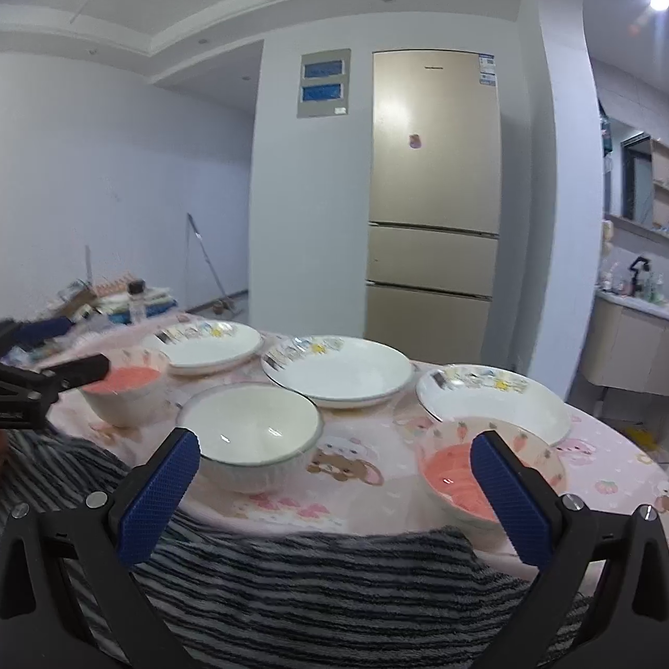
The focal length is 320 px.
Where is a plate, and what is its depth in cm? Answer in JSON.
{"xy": [341, 372], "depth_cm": 45.0}
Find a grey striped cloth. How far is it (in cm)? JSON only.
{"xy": [309, 599], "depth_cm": 11.4}
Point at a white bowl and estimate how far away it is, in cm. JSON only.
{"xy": [256, 433], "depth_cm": 28.0}
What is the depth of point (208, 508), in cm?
21.4
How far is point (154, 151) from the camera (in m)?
2.215
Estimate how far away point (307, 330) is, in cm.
208.0
